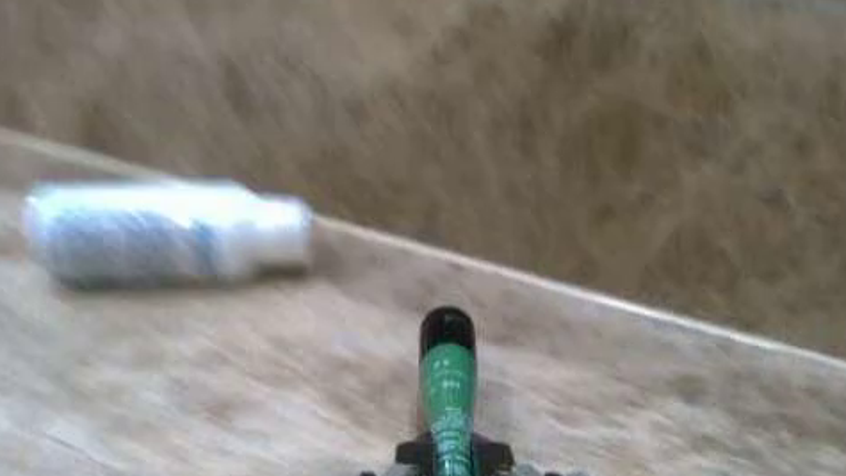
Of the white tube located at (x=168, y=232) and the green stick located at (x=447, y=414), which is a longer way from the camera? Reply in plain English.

Ranking the white tube located at (x=168, y=232) and the green stick located at (x=447, y=414) by depth, the farther comes out as the white tube.

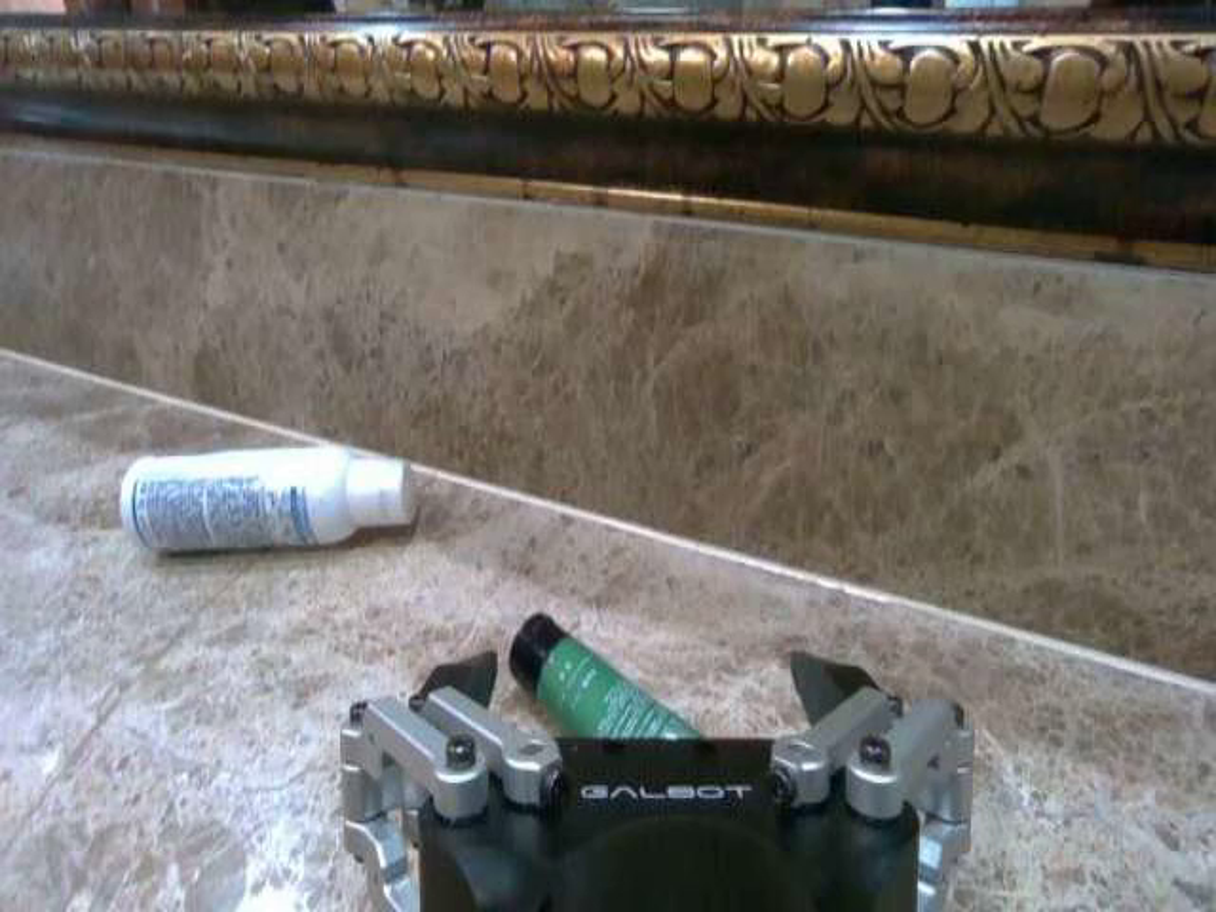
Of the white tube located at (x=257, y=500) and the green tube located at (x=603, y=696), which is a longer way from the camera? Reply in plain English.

Ranking the white tube located at (x=257, y=500) and the green tube located at (x=603, y=696) by depth, the farther comes out as the white tube.

